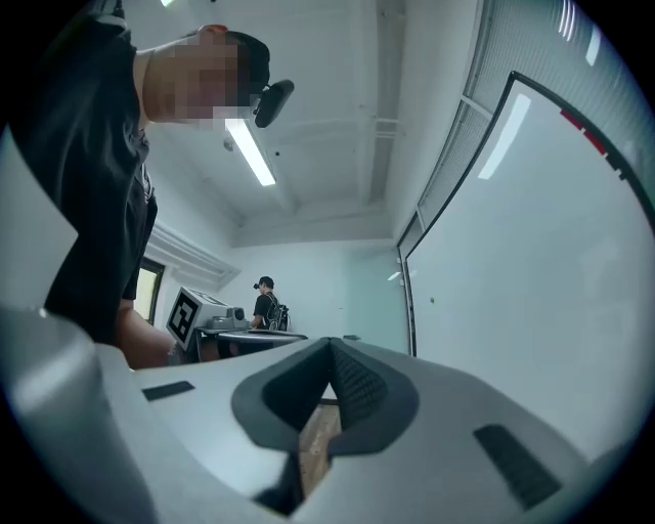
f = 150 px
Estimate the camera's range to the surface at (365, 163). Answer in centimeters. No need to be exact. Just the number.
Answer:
197
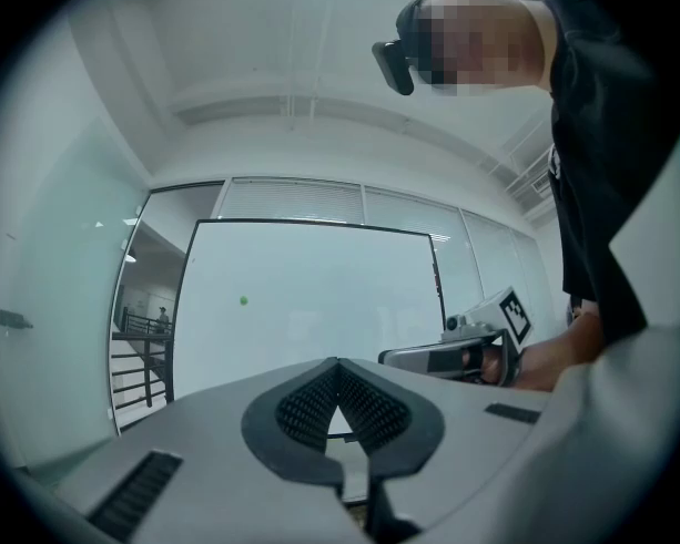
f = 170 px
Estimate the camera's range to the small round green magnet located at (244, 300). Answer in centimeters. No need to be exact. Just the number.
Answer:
59
